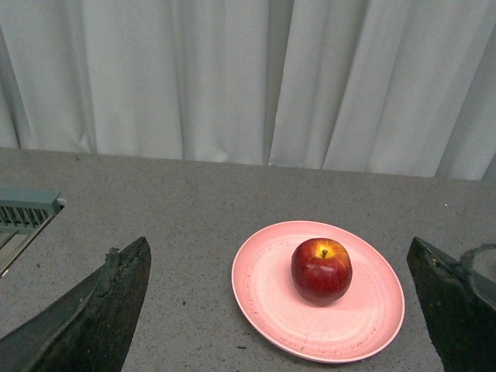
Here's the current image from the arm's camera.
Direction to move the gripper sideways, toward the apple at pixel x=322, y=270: right.
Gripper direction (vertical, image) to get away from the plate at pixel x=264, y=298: up.
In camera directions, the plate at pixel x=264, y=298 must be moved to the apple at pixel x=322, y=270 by 0.066 m to the right, 0.046 m up and 0.038 m back.
